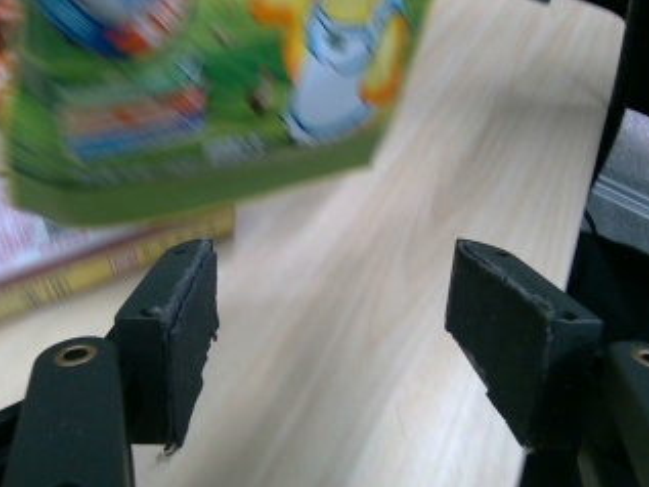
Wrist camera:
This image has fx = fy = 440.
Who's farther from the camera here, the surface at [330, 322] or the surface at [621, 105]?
surface at [621, 105]
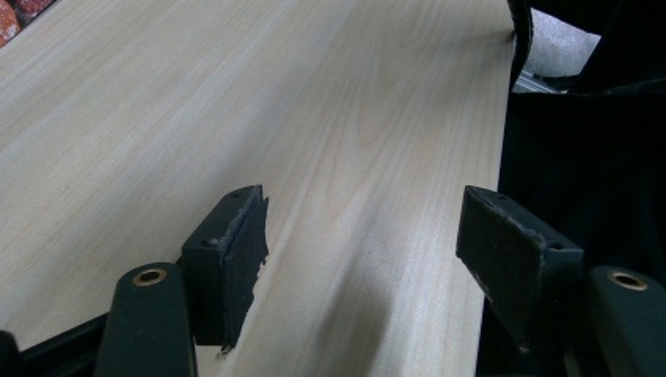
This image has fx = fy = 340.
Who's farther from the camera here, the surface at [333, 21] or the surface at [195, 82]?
surface at [333, 21]
